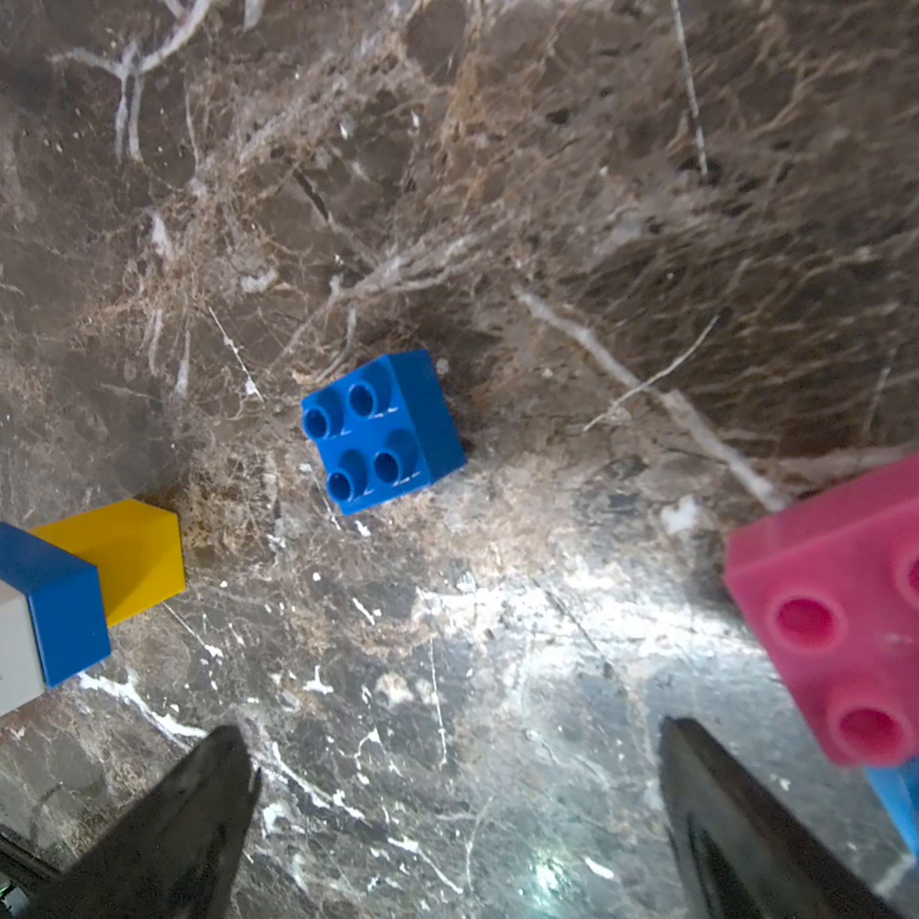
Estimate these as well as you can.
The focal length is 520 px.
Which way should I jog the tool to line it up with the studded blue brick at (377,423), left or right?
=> Left!
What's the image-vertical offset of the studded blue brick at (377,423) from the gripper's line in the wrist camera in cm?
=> Estimate: 4 cm up.
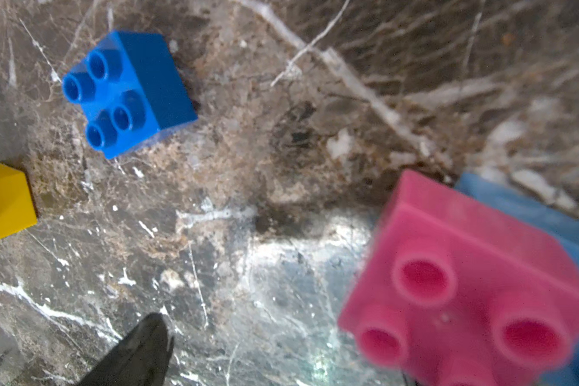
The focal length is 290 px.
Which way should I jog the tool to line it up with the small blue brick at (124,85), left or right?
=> Left!
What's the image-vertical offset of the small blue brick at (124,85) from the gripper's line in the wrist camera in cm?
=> Estimate: 7 cm up.
